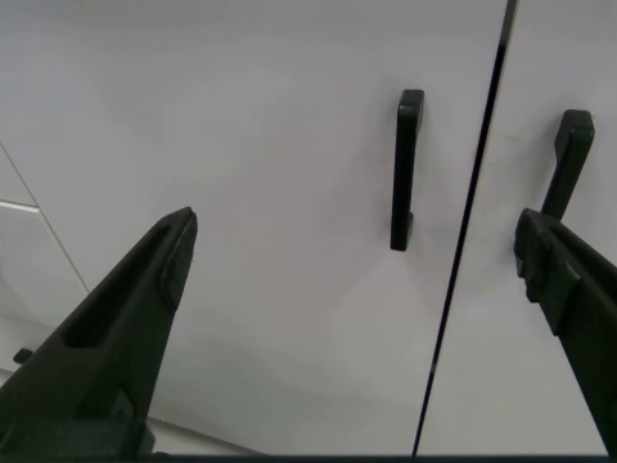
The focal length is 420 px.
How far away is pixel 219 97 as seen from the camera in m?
0.28

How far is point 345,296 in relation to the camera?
36.3 cm

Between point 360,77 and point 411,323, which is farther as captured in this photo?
point 411,323

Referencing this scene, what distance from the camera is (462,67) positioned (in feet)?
0.70

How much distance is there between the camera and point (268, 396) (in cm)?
53.7

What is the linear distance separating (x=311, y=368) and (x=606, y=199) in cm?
32.6

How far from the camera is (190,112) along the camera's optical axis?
0.29 meters

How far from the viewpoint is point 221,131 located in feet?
0.96

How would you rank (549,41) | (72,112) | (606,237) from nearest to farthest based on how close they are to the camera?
(549,41)
(606,237)
(72,112)

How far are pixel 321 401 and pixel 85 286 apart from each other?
0.31 meters

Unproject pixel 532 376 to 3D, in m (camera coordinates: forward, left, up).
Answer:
(0.348, -0.192, -0.124)

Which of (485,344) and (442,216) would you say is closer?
(442,216)

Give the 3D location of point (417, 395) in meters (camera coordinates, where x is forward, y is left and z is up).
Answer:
(0.426, -0.112, -0.169)

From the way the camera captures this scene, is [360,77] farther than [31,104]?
No

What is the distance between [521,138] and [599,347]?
173 mm

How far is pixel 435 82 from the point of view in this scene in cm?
22.3

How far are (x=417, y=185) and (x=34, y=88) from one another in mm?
294

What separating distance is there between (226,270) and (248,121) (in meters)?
0.16

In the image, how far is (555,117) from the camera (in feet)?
0.70

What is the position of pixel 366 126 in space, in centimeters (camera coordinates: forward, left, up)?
(25.4, -3.6, 6.4)

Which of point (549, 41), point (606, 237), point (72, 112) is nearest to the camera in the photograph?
point (549, 41)

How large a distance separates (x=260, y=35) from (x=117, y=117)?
0.14 meters

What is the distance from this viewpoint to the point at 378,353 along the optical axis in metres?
0.40
